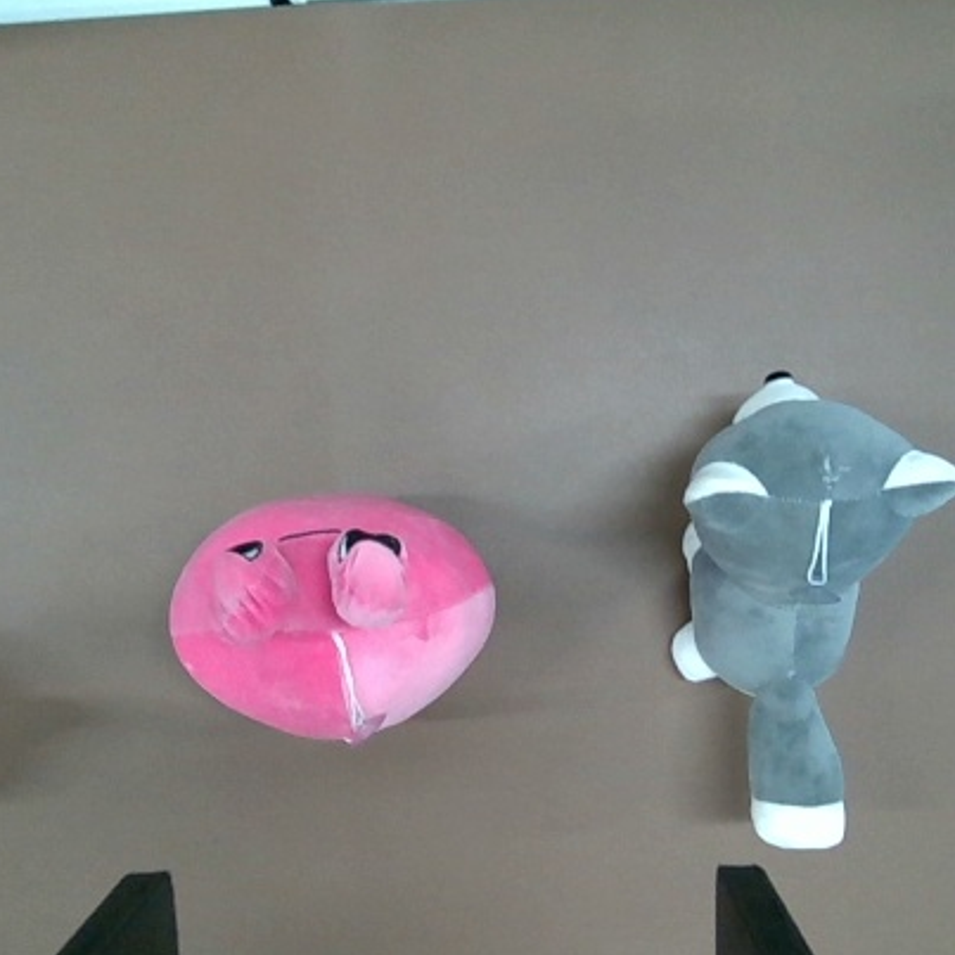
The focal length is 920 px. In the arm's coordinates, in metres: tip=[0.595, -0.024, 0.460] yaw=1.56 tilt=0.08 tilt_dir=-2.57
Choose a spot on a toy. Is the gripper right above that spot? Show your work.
Toy: at (325, 612)
Where the gripper would land: (515, 603)
Error right in the picture: about -0.093 m
Error up in the picture: about 0.014 m
Picture right, in the arm's axes = (cos(yaw), sin(yaw)) = (cos(1.56), sin(1.56)) = (0.011, 1.000)
Picture up, in the arm's axes = (-sin(yaw), cos(yaw)) = (-1.000, 0.011)
Move = error right * picture right + error up * picture up = -0.093 * (0.011, 1.000) + 0.014 * (-1.000, 0.011) = (-0.015, -0.093) m
Goal = tip + move = (0.595, -0.024) + (-0.015, -0.093) = (0.580, -0.117) m
Length of the move = sqrt((-0.015)^2 + (-0.093)^2) = 0.094 m
Lined up (within 0.02 m)? 0.094 >= 0.02, so no
